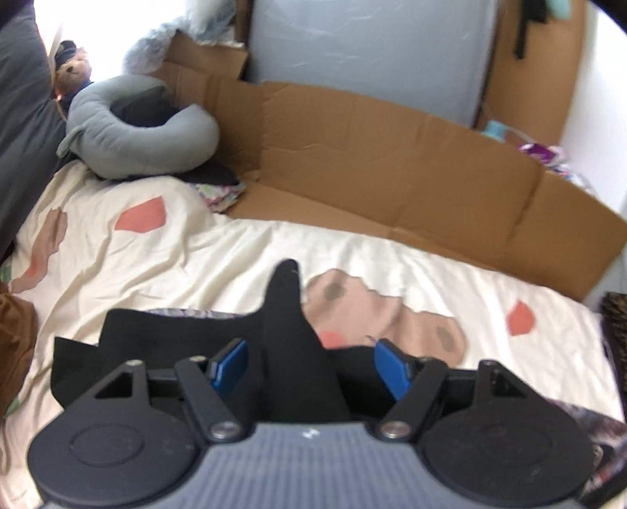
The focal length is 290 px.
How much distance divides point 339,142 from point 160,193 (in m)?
0.312

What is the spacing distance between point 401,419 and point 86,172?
540 mm

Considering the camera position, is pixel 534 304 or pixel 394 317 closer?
pixel 394 317

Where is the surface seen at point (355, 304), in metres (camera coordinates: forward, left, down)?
(0.332, -0.053, 0.032)

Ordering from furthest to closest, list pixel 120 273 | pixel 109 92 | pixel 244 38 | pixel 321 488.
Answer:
1. pixel 244 38
2. pixel 109 92
3. pixel 120 273
4. pixel 321 488

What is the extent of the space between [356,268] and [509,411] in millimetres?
325

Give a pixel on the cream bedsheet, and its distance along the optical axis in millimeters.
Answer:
[176, 254], 339 millimeters

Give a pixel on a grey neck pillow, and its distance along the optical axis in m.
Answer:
[137,129], 0.341 m

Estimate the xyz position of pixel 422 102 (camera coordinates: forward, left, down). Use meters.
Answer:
(0.402, -0.193, -0.296)

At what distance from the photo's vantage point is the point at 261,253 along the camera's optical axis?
37.3cm

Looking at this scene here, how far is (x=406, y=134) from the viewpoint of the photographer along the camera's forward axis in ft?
1.364

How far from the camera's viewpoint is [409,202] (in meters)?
0.479

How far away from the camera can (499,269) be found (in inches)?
17.97

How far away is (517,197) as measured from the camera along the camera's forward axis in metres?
0.373

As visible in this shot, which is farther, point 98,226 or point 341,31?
point 341,31

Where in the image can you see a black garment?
(289, 345)

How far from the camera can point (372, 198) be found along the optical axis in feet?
1.664

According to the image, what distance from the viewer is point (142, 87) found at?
40.1cm

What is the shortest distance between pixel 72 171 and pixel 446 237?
2.215 ft

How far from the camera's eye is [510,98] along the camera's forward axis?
1.591 ft
